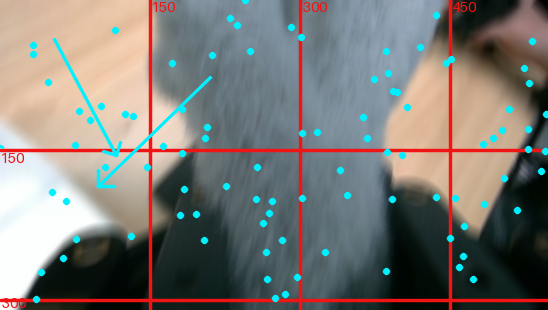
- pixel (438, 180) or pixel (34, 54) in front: Pixel (34, 54).
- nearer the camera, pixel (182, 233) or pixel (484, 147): Pixel (182, 233).
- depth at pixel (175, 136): 0.28 m.
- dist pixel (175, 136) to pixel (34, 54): 0.16 m.
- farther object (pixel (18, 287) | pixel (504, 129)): Pixel (504, 129).
